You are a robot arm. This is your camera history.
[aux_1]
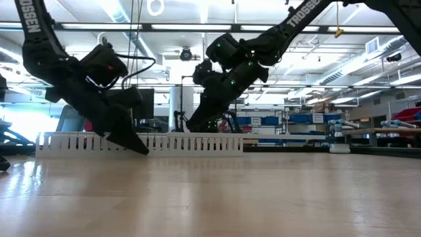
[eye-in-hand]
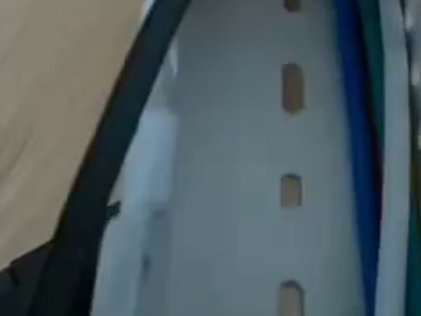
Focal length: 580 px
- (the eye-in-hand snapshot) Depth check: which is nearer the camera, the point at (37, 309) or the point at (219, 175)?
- the point at (37, 309)
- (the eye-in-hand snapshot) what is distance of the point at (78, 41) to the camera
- 5.3in
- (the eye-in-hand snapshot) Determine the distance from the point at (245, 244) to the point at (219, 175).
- 0.6in
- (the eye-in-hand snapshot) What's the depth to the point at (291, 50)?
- 5.0in
